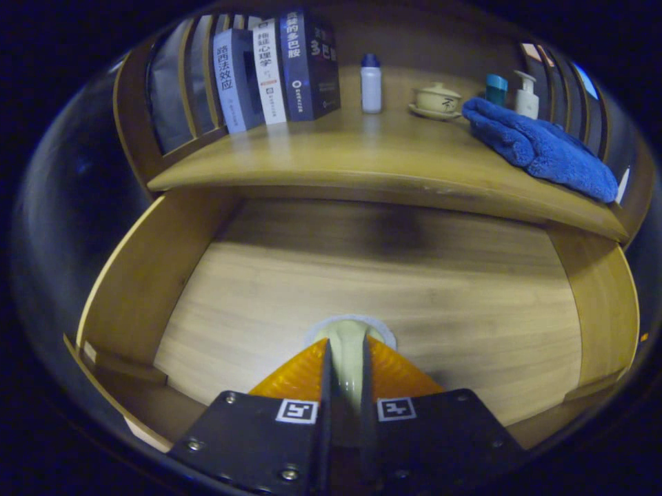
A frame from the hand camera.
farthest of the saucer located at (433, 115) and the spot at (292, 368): the saucer located at (433, 115)
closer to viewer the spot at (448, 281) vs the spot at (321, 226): the spot at (448, 281)
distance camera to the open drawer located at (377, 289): 20.6 centimetres
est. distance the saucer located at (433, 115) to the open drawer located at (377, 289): 30.3 centimetres
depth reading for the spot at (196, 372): 15.8 centimetres
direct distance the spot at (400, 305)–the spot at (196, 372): 21.4 centimetres
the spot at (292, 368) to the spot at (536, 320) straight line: 23.3 centimetres
